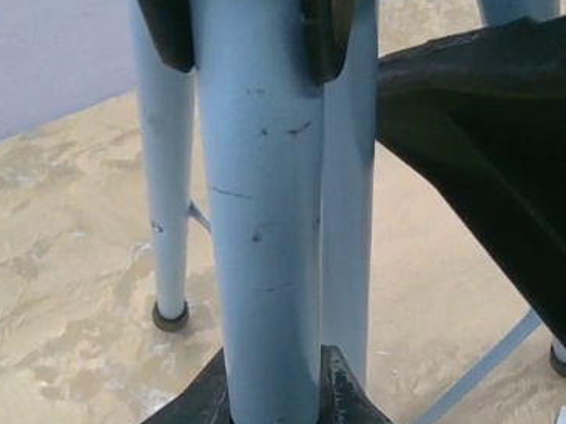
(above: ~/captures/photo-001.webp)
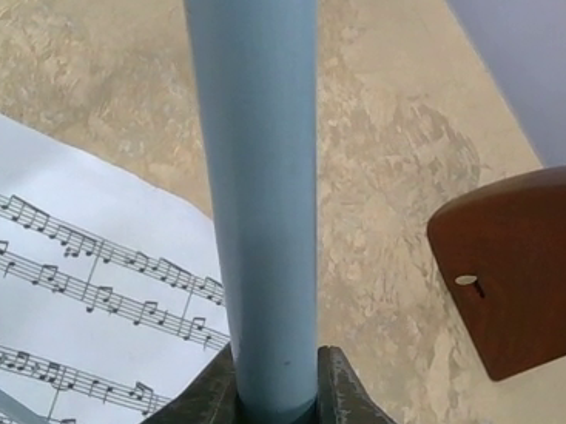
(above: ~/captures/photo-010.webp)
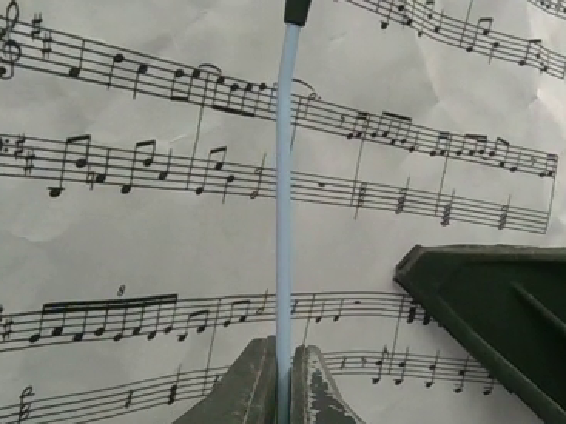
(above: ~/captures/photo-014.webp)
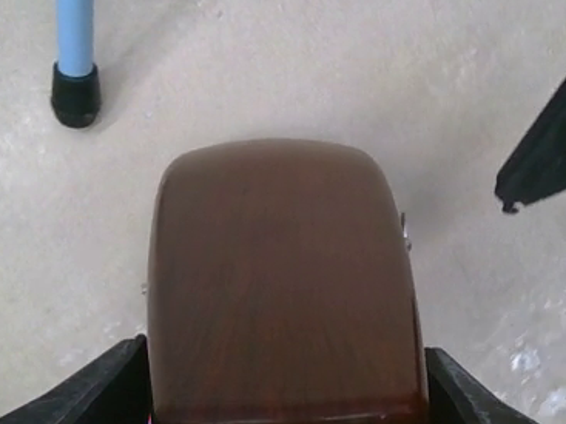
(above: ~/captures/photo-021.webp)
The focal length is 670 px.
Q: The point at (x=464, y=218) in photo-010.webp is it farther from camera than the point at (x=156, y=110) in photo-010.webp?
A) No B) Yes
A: B
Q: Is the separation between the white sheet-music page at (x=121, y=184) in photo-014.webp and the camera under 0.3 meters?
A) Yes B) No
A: A
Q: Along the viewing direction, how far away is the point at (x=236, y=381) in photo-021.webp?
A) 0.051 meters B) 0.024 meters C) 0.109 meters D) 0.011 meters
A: C
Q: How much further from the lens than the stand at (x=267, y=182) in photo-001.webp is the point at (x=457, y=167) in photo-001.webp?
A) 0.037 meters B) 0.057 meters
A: B
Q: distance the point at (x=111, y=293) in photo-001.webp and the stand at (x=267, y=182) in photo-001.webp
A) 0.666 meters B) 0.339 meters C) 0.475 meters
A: B
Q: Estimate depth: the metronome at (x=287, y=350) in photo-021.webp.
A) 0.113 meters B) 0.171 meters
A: A
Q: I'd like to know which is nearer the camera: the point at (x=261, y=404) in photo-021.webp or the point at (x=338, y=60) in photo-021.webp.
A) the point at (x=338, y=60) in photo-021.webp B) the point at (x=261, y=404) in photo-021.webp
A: B
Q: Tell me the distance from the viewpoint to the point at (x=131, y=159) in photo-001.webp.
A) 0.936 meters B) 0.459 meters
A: B
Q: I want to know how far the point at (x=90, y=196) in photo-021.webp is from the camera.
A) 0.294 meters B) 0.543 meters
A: A
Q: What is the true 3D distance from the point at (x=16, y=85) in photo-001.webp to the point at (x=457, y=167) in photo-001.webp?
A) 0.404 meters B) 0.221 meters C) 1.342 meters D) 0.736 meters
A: A
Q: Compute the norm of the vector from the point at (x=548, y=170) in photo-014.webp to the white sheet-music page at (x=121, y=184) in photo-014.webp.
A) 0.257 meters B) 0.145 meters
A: B
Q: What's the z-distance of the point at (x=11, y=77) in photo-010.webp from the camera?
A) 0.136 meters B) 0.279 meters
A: B
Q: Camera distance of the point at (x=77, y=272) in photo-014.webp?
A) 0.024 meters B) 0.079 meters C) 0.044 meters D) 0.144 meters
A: D
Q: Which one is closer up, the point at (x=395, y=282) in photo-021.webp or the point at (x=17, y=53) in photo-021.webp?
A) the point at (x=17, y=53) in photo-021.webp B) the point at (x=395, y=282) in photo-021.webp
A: B
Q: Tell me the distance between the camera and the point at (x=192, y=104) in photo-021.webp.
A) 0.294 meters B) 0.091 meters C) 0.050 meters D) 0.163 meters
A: A
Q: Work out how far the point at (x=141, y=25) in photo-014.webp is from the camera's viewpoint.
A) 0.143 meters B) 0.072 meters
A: A
